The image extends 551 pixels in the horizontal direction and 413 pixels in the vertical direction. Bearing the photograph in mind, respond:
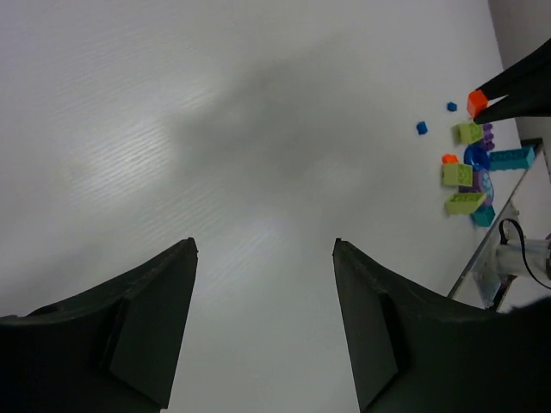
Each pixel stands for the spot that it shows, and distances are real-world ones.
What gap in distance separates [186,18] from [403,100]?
0.296 m

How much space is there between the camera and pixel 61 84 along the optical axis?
0.717 ft

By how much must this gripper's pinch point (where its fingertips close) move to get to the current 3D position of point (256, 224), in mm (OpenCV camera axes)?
(-14, -2, 157)

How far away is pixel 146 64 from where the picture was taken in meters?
0.250

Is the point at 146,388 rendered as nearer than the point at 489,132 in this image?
Yes

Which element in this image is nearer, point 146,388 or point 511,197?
point 146,388

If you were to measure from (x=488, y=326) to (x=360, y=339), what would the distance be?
0.214 ft

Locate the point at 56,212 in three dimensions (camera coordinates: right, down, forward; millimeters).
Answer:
(-144, 4, 217)

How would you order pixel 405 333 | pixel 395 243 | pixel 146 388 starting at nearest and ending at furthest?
1. pixel 405 333
2. pixel 146 388
3. pixel 395 243

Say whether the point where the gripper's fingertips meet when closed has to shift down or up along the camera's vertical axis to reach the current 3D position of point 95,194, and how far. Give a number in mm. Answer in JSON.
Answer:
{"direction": "up", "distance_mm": 27}

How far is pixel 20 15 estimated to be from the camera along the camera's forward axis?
0.206 m

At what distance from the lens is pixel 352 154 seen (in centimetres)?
38.4

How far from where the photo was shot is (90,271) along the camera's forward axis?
228mm

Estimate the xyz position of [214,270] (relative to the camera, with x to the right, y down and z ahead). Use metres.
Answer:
(-0.054, 0.053, 0.282)

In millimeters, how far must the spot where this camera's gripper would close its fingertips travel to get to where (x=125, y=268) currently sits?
141

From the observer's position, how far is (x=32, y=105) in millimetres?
210

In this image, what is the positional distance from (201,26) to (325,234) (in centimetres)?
22.6

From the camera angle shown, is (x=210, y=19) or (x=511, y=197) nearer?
(x=210, y=19)

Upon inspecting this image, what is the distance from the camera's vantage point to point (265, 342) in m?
0.312

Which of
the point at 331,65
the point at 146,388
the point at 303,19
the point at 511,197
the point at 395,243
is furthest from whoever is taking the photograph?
the point at 511,197

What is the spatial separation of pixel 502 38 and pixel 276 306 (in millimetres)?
703

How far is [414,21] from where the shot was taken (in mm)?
460

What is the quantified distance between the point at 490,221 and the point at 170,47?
1.772ft

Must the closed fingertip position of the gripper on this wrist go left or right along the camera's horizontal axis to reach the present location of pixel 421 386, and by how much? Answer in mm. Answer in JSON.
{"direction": "right", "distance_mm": 34}

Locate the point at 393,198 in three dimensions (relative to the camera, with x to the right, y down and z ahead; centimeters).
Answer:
(14.5, -1.1, 42.8)

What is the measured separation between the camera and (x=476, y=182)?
511 mm

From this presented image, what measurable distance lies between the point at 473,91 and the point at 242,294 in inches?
9.26
